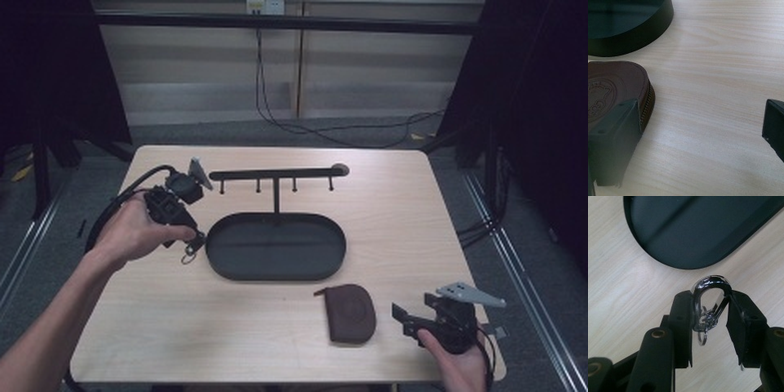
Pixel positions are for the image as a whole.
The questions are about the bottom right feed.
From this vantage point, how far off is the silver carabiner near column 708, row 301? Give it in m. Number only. 0.251
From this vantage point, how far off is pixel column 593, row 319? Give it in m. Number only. 0.249
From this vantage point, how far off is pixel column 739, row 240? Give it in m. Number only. 0.241
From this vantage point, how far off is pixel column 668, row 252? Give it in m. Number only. 0.241
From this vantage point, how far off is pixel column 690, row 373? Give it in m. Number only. 0.263
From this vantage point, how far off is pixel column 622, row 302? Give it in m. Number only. 0.247
